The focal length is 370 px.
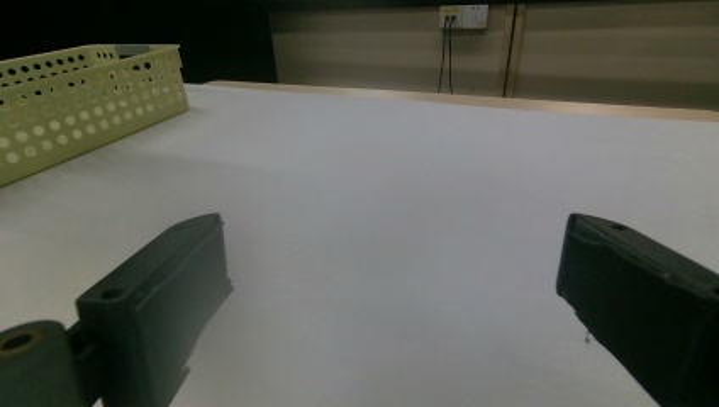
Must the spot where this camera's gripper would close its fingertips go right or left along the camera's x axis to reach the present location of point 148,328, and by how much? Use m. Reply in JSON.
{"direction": "left", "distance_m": 0.043}

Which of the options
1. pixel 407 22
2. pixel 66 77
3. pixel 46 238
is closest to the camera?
pixel 46 238

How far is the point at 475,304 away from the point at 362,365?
0.066m

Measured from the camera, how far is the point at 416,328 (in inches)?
7.06

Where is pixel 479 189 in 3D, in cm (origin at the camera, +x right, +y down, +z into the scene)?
(9.1, -1.1, 27.9)

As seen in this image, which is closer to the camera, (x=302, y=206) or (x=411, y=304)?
(x=411, y=304)

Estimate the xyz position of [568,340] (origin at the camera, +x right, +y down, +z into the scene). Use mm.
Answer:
(96, 63, 167)

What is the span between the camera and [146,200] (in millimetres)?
304

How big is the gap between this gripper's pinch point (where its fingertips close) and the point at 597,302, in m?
0.056

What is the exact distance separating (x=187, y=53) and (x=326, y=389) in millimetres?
1291

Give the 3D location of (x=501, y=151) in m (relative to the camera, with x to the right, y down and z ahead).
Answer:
(0.126, -0.046, 0.327)

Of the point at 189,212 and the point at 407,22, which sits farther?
the point at 407,22

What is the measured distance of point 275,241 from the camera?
0.807 ft

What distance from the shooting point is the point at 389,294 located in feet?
0.654

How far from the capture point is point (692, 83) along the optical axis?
1190mm

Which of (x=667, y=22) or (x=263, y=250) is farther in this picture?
(x=667, y=22)

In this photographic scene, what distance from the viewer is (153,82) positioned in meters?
0.452

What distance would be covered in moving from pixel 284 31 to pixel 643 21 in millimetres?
1364

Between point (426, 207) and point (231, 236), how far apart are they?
138 mm

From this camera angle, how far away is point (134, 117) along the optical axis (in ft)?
1.441

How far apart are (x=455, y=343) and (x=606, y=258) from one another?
10.7 centimetres

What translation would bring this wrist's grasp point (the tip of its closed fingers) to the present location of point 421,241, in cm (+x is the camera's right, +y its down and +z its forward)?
(3.1, 1.8, 12.2)

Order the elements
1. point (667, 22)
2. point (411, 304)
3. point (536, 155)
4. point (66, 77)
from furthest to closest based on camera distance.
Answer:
point (667, 22) > point (66, 77) > point (536, 155) > point (411, 304)

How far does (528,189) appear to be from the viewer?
10.77 inches

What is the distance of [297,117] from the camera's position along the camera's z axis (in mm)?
442

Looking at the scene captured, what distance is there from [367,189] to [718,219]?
0.227 meters

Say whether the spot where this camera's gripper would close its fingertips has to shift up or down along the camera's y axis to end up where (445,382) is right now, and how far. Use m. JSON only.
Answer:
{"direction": "down", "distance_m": 0.069}
